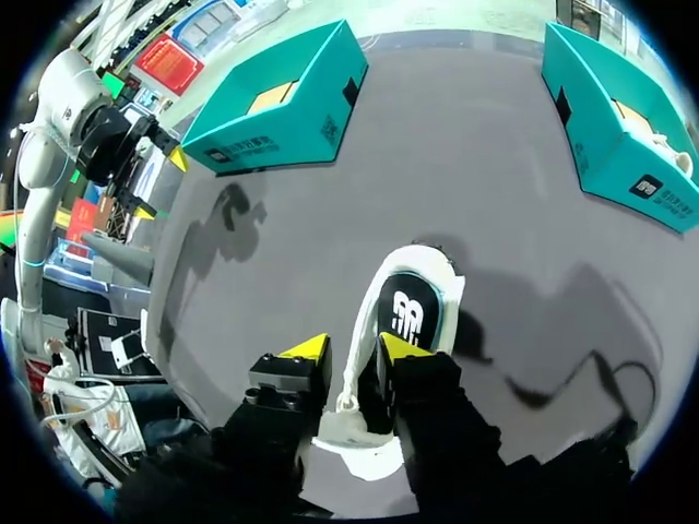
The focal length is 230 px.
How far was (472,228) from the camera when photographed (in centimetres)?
26.0

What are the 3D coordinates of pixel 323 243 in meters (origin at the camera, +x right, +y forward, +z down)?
(-0.044, 0.333, -0.011)

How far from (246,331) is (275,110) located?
348 mm

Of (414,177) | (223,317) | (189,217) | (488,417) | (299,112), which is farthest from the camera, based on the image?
(189,217)

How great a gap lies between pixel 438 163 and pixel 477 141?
76 mm

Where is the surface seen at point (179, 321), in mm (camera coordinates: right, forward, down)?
(-444, 445, 179)

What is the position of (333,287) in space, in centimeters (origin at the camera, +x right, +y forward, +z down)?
(-2.8, 31.1, 4.9)

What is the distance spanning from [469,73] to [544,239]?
344mm

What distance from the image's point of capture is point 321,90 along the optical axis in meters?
0.288

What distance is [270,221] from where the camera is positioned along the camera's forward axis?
386mm

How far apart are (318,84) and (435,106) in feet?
0.640

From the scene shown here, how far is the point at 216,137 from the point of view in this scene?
1.075 feet

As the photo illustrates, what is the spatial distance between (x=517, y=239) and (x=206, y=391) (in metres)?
0.625

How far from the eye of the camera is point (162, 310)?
1.646 ft

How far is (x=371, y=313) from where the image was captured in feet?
0.678

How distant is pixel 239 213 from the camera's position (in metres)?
0.428

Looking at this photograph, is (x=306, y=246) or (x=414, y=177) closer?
(x=414, y=177)

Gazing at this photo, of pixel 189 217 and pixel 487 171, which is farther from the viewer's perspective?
pixel 189 217

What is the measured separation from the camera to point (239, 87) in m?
0.483

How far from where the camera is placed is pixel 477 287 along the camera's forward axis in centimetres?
24.1

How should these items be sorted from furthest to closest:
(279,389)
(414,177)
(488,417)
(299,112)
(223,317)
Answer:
(223,317), (414,177), (299,112), (488,417), (279,389)

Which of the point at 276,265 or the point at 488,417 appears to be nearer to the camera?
the point at 488,417

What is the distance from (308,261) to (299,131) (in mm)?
192
